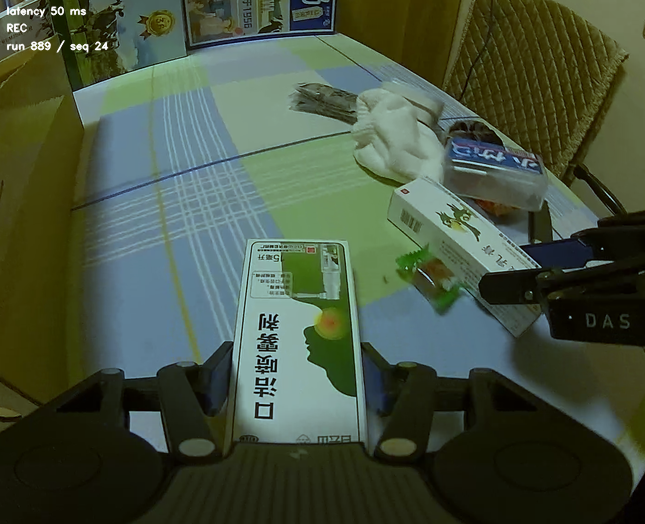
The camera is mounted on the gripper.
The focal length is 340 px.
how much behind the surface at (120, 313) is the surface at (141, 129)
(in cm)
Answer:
Close to 13.2 centimeters.
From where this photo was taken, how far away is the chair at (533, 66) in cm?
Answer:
I'd estimate 58.9 centimeters.
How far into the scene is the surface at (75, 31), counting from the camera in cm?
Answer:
The depth is 32.2 centimeters.
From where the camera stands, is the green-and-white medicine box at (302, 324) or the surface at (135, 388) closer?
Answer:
The surface at (135, 388) sits closer.
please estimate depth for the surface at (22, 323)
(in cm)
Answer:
That's 11.7 centimeters.
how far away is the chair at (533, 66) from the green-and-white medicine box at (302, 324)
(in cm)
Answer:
Roughly 82.2 centimeters.
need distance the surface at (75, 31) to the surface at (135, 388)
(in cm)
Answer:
Somewhere around 54.6 centimeters.
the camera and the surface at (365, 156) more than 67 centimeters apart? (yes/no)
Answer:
no
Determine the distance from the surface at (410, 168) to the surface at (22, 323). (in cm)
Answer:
It comes to 27.6 centimeters.
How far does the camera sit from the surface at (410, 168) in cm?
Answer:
25.9 centimeters.
